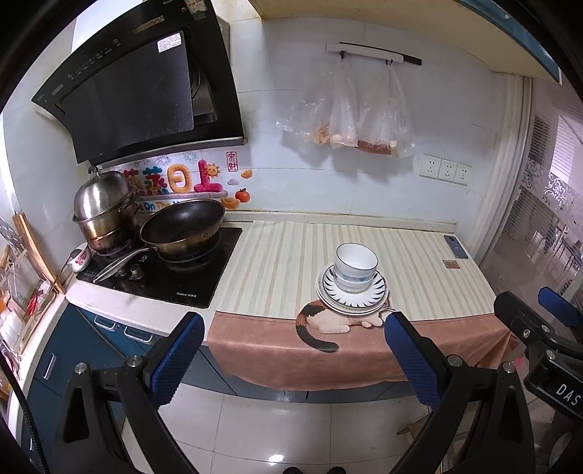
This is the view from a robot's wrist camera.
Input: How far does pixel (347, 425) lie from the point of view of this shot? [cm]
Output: 83.1 centimetres.
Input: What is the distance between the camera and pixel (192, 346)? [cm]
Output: 9.6 centimetres.
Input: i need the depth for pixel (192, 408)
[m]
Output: 0.875 metres.
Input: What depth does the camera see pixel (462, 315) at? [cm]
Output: 50.6 centimetres.
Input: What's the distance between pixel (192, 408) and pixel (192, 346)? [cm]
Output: 123.4 centimetres.
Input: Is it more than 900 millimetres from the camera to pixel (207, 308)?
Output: No.
